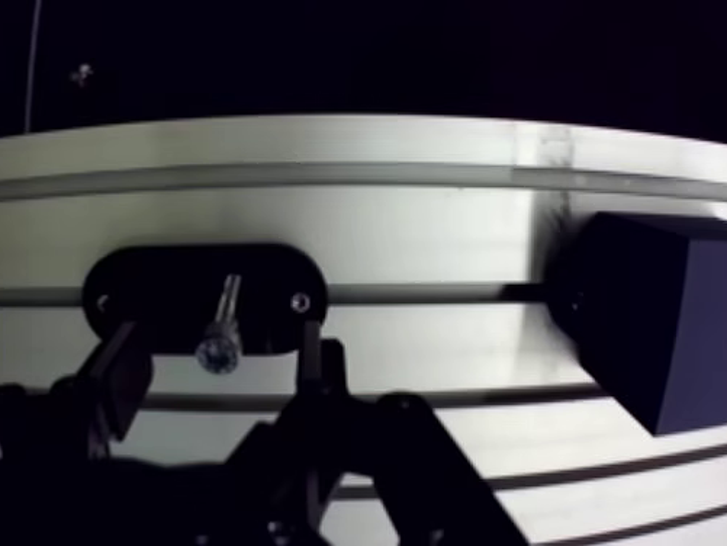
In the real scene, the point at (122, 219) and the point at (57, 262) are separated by 3.8 cm, point to point.
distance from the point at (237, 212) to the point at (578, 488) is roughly 22.4 cm
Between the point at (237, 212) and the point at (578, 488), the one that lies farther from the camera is the point at (578, 488).
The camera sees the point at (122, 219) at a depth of 21.8 cm.
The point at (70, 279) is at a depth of 22.1 cm.
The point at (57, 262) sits 21.9 cm from the camera.
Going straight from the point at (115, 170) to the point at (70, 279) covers 5.3 cm.
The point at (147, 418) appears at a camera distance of 23.9 cm.
